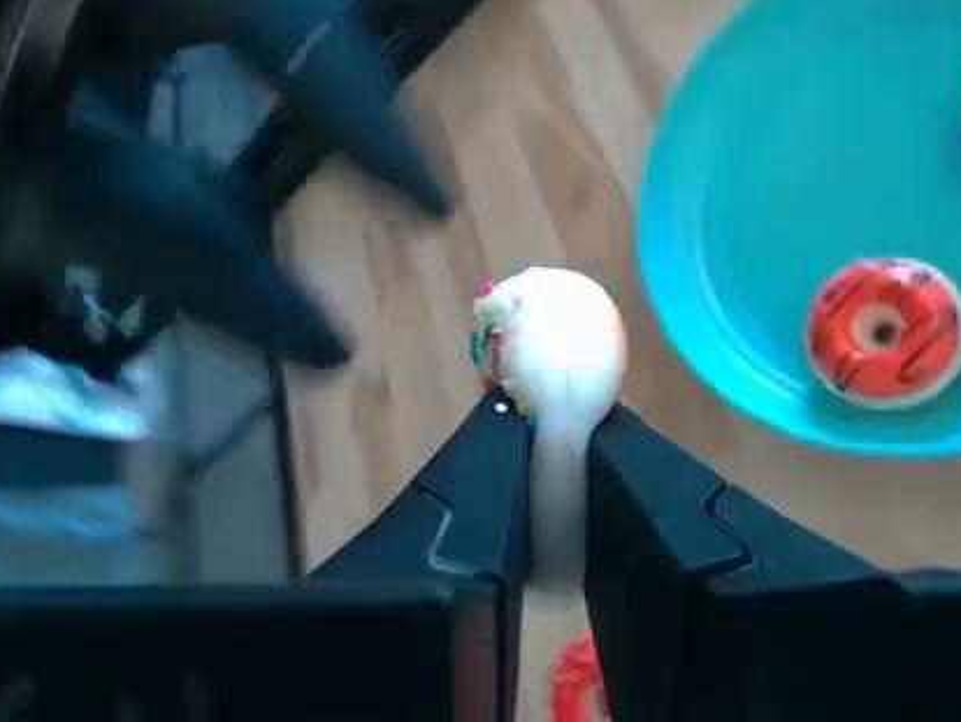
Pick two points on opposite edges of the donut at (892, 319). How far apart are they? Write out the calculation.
Real span ≈ 4.8 cm
Opposite edges: (887, 258), (887, 407)
Span in the image = 407 − 258 = 149 px
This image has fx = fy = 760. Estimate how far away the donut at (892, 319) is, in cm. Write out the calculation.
Depth = focal length × real span ÷ span in the image = 760 × 4.8 ÷ 149 = 24.5 cm
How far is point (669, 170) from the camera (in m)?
0.324
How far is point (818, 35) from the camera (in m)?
0.302
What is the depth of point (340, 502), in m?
0.442
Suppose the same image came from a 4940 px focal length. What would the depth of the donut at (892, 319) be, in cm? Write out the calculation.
Depth = focal length × real span ÷ span in the image = 4940 × 4.8 ÷ 149 = 159.1 cm
